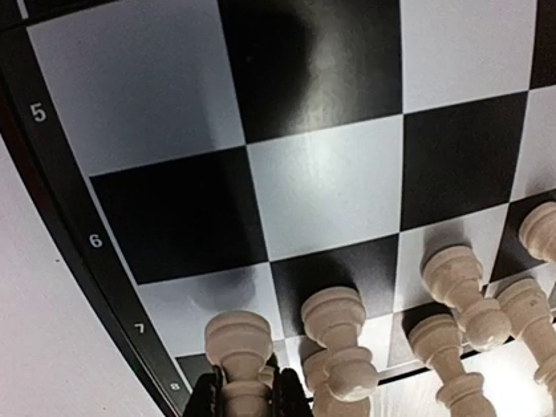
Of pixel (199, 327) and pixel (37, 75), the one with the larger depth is pixel (199, 327).
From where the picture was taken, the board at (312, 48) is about 7.4cm away.
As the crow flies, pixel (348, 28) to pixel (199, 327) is 8.2cm.
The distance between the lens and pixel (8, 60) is 6.6cm.
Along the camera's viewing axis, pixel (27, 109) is 7.2cm out.
